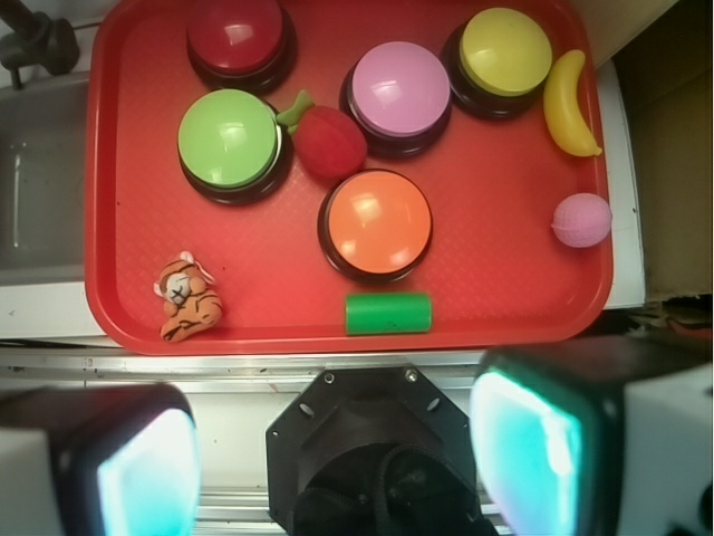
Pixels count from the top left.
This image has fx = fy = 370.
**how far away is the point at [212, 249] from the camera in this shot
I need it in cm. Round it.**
Around 30 cm.

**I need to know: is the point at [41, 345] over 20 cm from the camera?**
yes

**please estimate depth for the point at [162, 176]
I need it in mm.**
That's 298 mm.

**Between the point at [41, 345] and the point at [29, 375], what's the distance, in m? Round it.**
The distance is about 0.03 m.

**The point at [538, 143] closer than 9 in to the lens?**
no

